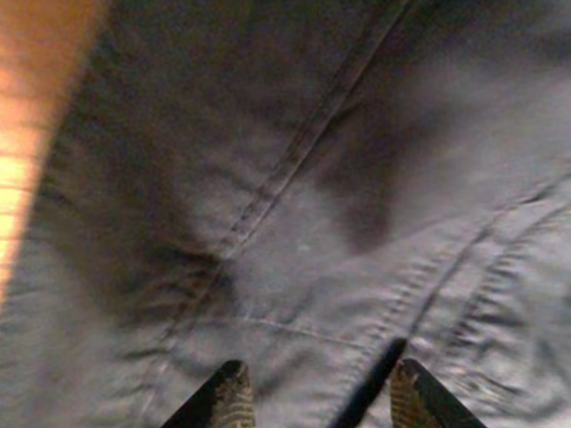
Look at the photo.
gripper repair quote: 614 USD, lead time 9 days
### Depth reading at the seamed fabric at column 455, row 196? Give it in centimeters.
10.8

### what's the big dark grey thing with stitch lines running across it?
It's a piece of dark grey fabric, probably a garment.

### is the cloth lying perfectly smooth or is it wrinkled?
wrinkled

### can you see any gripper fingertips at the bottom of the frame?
yes, two of them

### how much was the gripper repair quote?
614 USD

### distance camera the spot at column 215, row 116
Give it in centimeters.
9.2

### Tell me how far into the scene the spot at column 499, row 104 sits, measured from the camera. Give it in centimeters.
9.8

